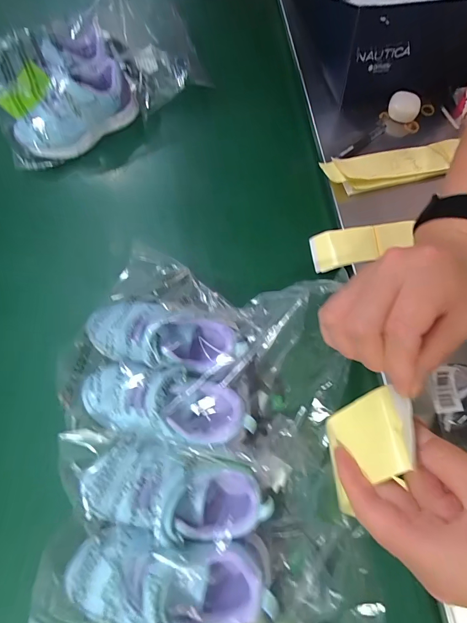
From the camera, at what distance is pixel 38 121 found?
0.495 metres

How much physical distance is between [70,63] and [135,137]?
117 mm

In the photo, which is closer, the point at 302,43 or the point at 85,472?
the point at 85,472

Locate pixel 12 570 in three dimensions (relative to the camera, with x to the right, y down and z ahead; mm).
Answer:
(-282, 338, 488)

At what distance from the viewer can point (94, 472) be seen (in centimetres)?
34.3

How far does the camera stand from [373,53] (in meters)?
0.444

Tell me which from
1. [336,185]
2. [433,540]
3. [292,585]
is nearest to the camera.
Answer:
[433,540]

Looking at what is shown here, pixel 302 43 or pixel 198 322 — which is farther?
pixel 302 43

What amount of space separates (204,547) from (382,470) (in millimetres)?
195

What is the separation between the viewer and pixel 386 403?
217 mm

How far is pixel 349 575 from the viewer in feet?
0.965

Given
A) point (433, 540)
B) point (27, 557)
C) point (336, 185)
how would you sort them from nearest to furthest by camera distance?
point (433, 540) < point (336, 185) < point (27, 557)

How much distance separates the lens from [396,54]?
447 mm

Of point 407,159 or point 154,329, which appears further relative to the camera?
point 407,159

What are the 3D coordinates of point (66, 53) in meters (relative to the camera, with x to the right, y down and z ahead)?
(-0.232, -0.368, 0.509)

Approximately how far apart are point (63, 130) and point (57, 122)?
0.038ft

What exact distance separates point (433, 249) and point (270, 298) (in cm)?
20.1

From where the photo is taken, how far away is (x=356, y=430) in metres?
0.226

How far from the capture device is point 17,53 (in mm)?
543

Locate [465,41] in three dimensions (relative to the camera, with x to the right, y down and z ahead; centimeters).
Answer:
(32.5, -37.7, 43.6)

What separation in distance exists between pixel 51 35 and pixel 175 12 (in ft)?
0.603

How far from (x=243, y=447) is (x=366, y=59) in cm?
53.5

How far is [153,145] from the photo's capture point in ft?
1.783
